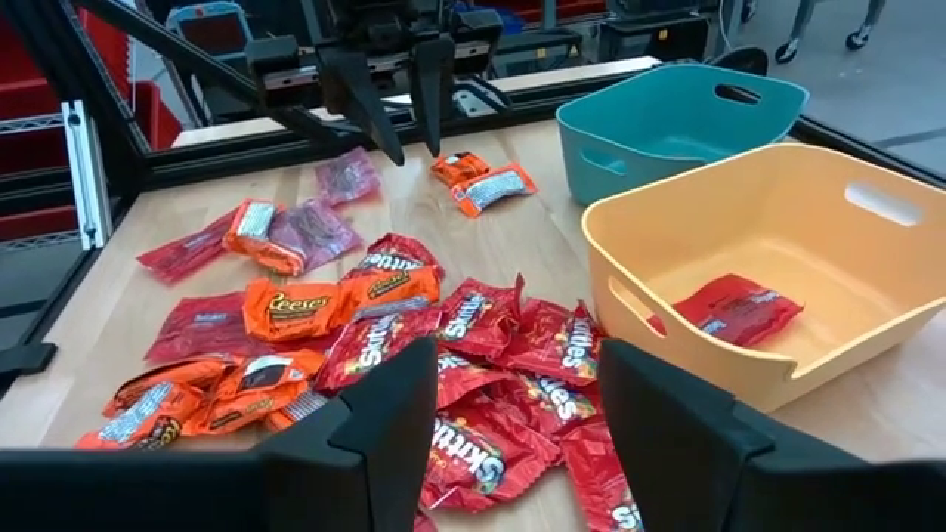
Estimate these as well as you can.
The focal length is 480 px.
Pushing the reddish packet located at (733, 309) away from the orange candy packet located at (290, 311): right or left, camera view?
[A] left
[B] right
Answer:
[B]
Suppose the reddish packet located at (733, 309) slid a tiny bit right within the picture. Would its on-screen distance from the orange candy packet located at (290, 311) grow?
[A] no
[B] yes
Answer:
[B]
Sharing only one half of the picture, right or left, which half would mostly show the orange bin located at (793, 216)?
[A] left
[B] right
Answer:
[B]
